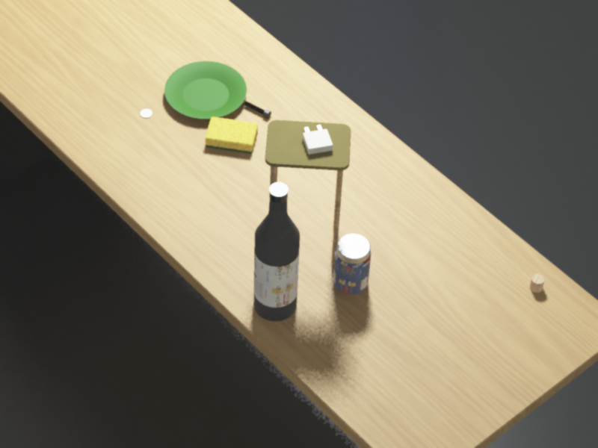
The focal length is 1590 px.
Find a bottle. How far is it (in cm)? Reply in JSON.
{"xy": [276, 260], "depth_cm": 263.5}
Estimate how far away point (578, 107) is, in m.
4.005
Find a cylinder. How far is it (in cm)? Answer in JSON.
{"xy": [537, 283], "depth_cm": 280.3}
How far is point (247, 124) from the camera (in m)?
3.034
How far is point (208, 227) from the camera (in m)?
2.897
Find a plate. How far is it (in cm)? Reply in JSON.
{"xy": [205, 89], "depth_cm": 312.3}
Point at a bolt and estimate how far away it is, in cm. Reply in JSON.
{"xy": [261, 110], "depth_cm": 308.0}
